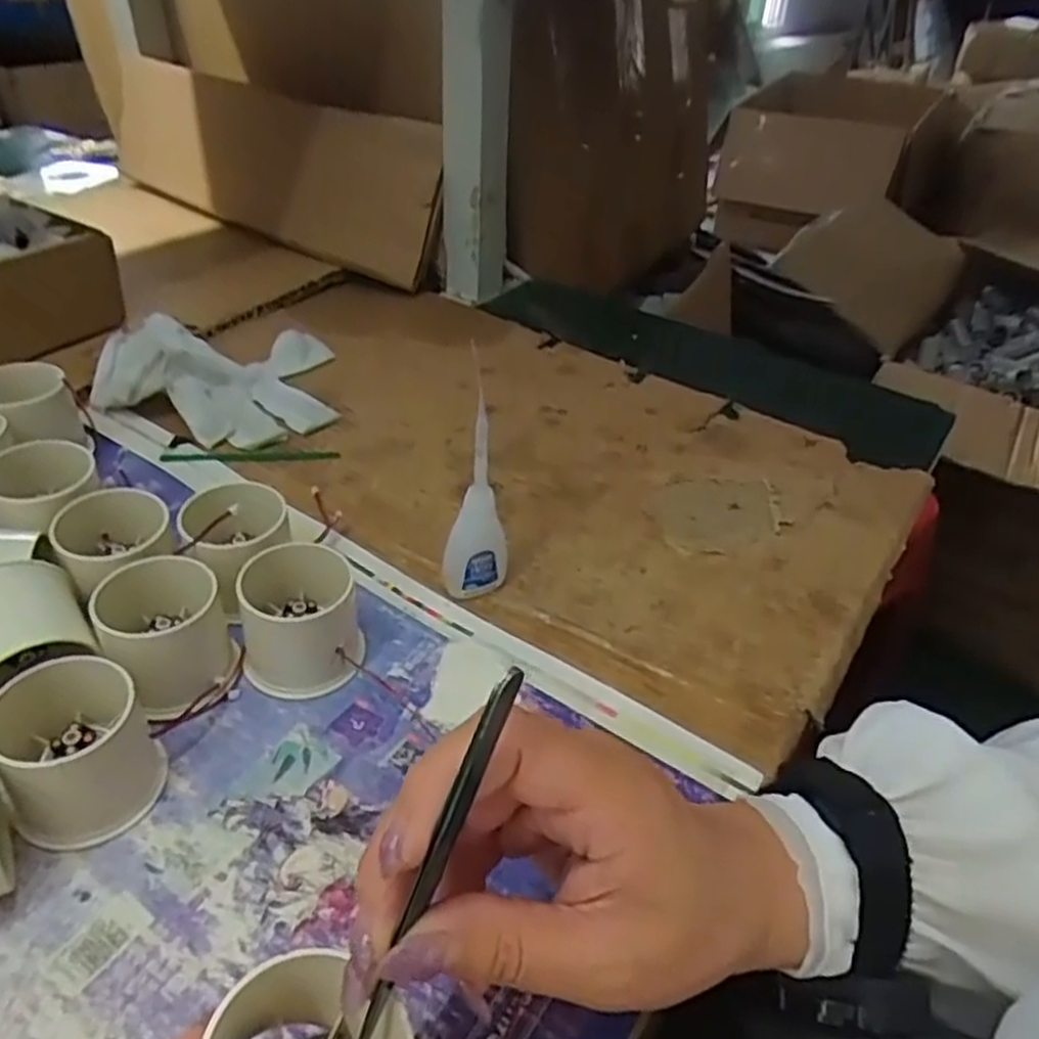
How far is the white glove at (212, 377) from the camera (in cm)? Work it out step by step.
Edge pixels: (93, 385), (339, 416)
Physical size ~ 16.8 cm
Size in pixels = sqrt((339 - 93)**2 + (416 - 385)**2) = 248 px
Focal length ~ 800 px
Depth = focal length * physical size / size in pixels = 800 * 16.8 / 248 = 54.2 cm
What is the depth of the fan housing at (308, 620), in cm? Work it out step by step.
Edge pixels: (300, 542), (300, 700)
Physical size ~ 7.4 cm
Size in pixels = 700 - 542 = 158 px
Depth = focal length * physical size / size in pixels = 800 * 7.4 / 158 = 37.5 cm
